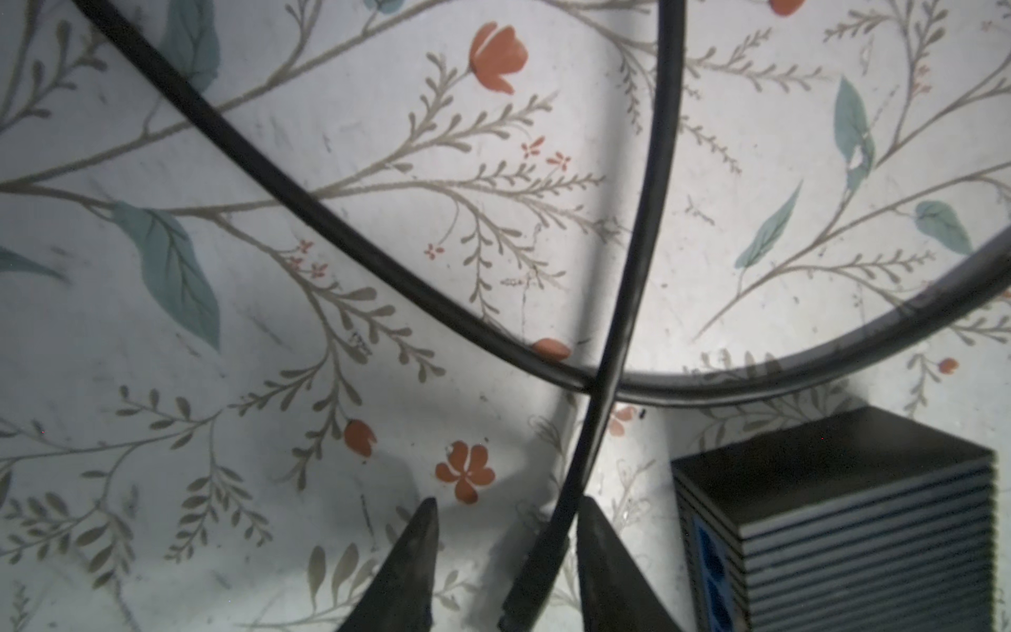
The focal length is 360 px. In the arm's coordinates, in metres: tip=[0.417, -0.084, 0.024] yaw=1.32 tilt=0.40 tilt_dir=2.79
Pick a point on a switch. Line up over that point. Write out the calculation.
Switch: at (836, 520)
Spot straight below the gripper: (501, 498)
Gap right in the picture ≈ 0.076 m
Gap up in the picture ≈ 0.008 m (measured in the arm's xy plane; from this camera angle, the point appears below the landing spot)
Picture right, in the arm's axes = (cos(yaw), sin(yaw)) = (cos(1.32), sin(1.32)) = (0.248, 0.969)
Picture up, in the arm's axes = (-sin(yaw), cos(yaw)) = (-0.969, 0.248)
Move = gap right · picture right + gap up · picture up = 0.076 · (0.248, 0.969) + 0.008 · (-0.969, 0.248) = (0.011, 0.076) m
Goal = tip + move = (0.417, -0.084) + (0.011, 0.076) = (0.428, -0.008) m
Length of the move = √(0.011² + 0.076²) = 0.077 m
Lined up to begin with (within 0.02 m)? 0.077 ≥ 0.02, so no
